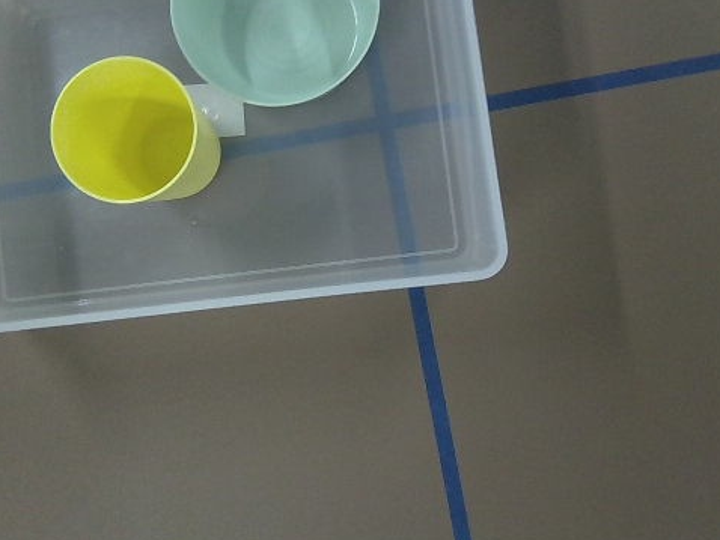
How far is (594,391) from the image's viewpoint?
0.42 metres

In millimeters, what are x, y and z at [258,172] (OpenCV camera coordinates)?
(-63, -61, 434)

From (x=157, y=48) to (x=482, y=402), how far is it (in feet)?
0.98

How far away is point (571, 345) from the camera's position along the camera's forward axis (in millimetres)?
421

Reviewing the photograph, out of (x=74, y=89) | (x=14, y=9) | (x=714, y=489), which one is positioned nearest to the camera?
(x=74, y=89)

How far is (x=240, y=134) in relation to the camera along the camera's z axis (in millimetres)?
434

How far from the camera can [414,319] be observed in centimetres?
42.8

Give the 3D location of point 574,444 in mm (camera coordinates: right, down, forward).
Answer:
(129, 105, 421)

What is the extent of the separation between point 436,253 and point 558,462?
145 mm

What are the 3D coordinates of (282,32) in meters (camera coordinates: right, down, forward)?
(-0.048, -0.148, 0.431)

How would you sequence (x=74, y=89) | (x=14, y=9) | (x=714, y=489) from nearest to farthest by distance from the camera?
(x=74, y=89), (x=714, y=489), (x=14, y=9)

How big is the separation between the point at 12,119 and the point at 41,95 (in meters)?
0.02

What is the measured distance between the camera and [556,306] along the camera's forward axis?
421mm

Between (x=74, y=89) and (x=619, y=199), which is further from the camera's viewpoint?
(x=619, y=199)

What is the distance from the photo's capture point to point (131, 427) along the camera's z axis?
17.39 inches

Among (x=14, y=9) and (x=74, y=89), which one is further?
(x=14, y=9)

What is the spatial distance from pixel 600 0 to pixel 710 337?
0.21m

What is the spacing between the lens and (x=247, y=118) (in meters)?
0.43

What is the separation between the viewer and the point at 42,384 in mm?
446

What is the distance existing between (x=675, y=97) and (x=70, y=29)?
0.38 meters

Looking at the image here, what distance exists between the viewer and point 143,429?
0.44 meters

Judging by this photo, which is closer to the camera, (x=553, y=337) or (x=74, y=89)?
(x=74, y=89)

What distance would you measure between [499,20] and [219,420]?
0.984 feet
